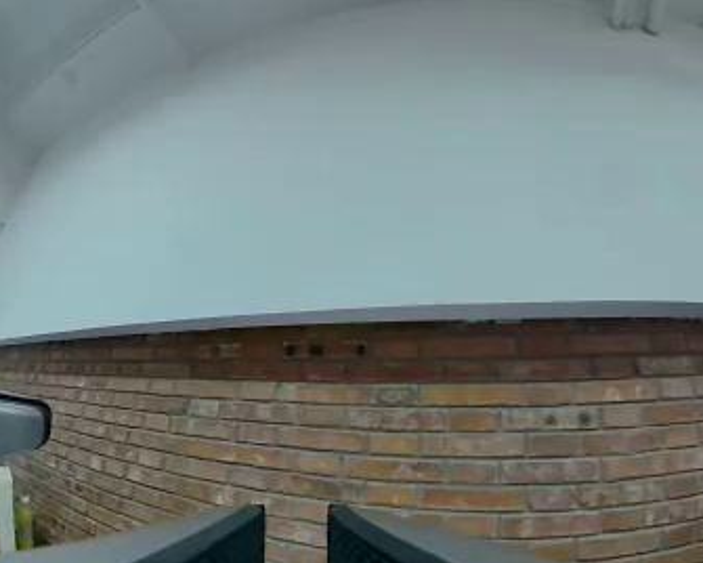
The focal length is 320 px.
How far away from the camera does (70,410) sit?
0.904 metres

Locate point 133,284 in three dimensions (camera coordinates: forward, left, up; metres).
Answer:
(0.893, 0.701, 0.018)

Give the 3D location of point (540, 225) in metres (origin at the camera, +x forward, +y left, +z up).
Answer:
(0.706, -0.430, 0.139)

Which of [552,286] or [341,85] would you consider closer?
[552,286]

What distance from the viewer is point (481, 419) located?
2.170 feet

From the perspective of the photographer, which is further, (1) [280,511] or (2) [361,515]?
(1) [280,511]

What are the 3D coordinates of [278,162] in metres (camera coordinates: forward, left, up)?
(0.976, 0.218, 0.375)

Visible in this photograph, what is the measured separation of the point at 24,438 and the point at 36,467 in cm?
154.8

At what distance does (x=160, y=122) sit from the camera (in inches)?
53.59

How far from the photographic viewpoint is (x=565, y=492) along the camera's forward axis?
1.787ft

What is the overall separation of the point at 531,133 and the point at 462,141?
0.660ft

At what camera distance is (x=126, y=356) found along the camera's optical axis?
3.139 feet

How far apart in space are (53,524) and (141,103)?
2215mm

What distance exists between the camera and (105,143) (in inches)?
58.74

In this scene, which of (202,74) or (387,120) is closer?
(387,120)

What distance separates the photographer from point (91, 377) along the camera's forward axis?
3.132ft

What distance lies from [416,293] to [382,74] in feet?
2.848

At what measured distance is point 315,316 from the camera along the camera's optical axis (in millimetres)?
742

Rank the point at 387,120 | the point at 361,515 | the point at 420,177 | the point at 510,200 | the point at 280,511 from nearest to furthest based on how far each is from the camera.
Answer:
the point at 361,515, the point at 280,511, the point at 510,200, the point at 420,177, the point at 387,120

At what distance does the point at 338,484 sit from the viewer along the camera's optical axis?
0.641m

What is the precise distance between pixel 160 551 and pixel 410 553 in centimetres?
6.5

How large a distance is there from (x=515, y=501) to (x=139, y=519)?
1.054 meters

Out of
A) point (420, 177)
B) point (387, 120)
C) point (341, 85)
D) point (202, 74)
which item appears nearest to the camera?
point (420, 177)
